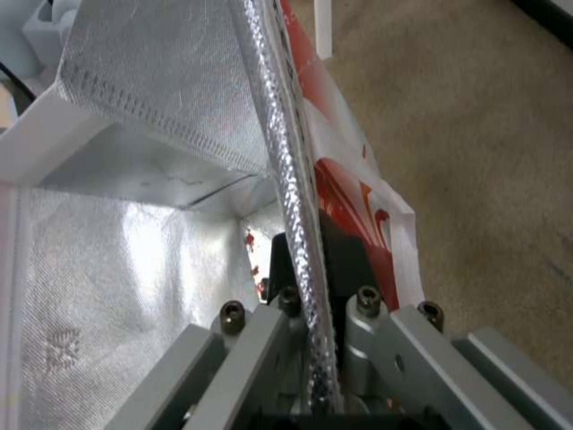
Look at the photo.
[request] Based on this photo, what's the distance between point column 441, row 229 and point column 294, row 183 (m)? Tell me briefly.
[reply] ~0.623 m
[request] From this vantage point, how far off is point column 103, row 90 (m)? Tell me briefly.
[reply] 0.136 m from the camera.
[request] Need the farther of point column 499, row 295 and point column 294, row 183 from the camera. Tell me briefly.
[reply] point column 499, row 295
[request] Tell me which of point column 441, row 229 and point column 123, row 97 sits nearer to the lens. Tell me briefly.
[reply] Point column 123, row 97, by the look of it.
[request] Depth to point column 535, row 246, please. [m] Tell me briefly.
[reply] I'd say 0.566 m.
